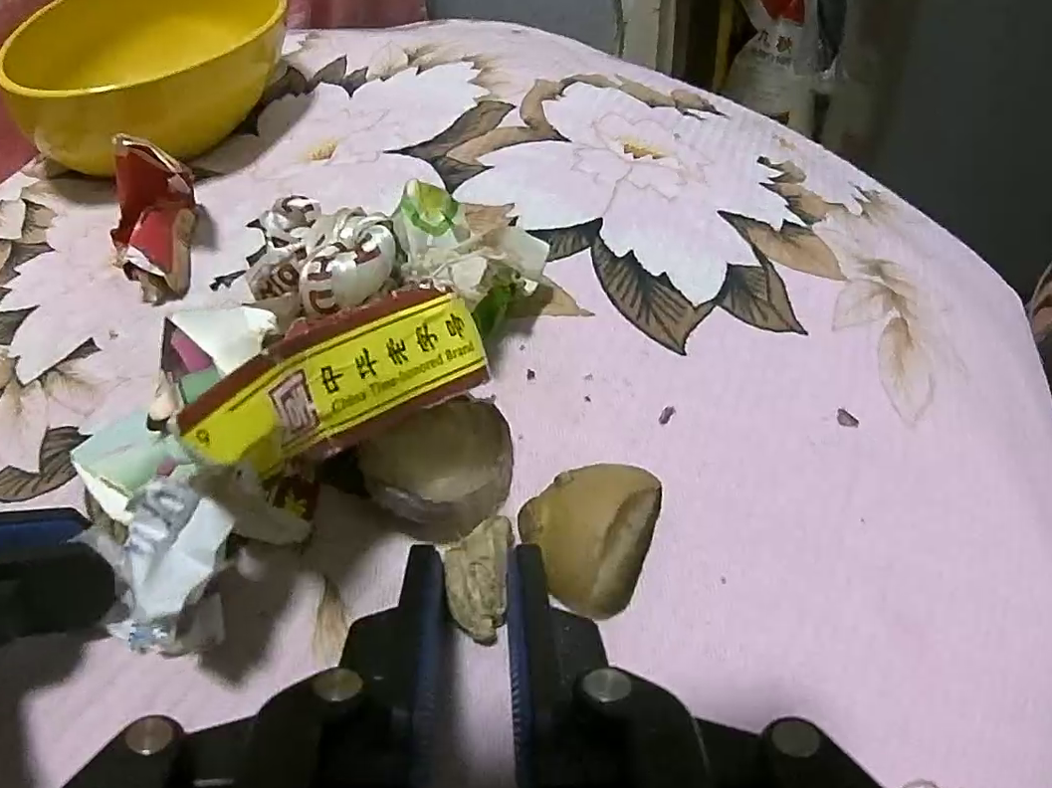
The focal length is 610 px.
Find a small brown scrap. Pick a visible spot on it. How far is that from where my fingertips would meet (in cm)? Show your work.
Where the fingertips would meet: pixel (473, 584), depth ~ 12.9 cm
Small brown scrap: pixel (477, 585), depth ~ 11.8 cm
Ahead = object depth - fingertip depth = 11.8 - 12.9 = -1.1 cm
Right of the fingertips ~ 0.1 cm
Down from the fingertips ~ -0.3 cm
Straight-line distance = sqrt(ahead**2 + right**2 + down**2) = sqrt((-1.1)**2 + 0.1**2 + (-0.3)**2) = 1.1 cm
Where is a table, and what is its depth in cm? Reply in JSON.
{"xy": [780, 481], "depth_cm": 12.8}
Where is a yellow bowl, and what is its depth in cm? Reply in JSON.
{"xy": [143, 63], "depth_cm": 25.7}
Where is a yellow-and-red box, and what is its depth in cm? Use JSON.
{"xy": [342, 391], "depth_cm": 10.5}
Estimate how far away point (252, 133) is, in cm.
24.7
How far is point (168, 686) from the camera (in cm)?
10.4
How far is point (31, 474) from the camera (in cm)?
13.1
